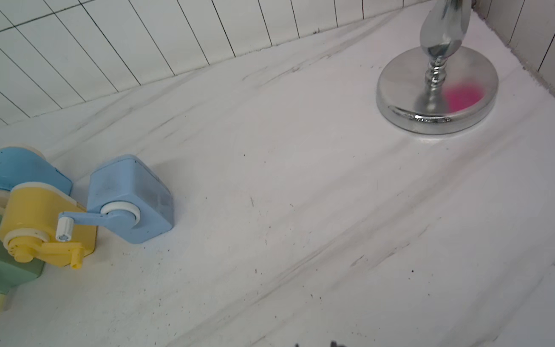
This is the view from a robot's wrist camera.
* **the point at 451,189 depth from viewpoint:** 287 millimeters.
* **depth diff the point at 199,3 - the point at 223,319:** 267 millimeters.
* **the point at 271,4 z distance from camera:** 545 millimeters.
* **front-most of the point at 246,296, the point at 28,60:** The point at 246,296.
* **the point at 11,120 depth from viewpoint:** 705 millimeters.
